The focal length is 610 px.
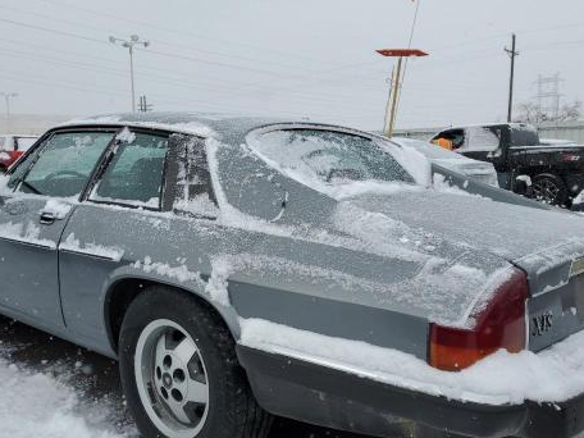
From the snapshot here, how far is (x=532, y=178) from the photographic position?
11077 mm

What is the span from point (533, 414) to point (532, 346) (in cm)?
24

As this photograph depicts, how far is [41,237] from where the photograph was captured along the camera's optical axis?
2983 mm

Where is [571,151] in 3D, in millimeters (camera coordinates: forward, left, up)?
(10635, -4845, 1159)

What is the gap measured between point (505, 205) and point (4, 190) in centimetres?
276

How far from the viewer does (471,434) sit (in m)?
1.72

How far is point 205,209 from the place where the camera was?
94.2 inches

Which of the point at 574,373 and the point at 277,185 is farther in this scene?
the point at 277,185

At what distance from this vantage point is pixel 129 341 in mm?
2575

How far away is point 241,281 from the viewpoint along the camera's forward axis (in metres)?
2.14

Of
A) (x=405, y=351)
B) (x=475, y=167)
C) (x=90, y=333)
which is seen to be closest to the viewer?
(x=405, y=351)

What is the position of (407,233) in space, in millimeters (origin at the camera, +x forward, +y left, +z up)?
(2009, -383, -49)

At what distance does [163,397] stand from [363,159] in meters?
1.47

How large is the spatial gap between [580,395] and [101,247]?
1.93 m

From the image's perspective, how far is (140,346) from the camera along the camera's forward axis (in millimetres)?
2552

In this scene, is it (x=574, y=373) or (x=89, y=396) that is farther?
(x=89, y=396)

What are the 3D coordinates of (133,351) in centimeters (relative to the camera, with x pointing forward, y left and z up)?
(257, 68, -57)

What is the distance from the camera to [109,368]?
11.7 feet

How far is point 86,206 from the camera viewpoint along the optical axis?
288cm

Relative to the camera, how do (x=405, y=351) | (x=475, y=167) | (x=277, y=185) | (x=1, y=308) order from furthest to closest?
1. (x=475, y=167)
2. (x=1, y=308)
3. (x=277, y=185)
4. (x=405, y=351)

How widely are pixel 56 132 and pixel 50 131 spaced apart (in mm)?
41

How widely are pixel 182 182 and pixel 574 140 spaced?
2036 centimetres

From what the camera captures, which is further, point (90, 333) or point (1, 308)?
point (1, 308)
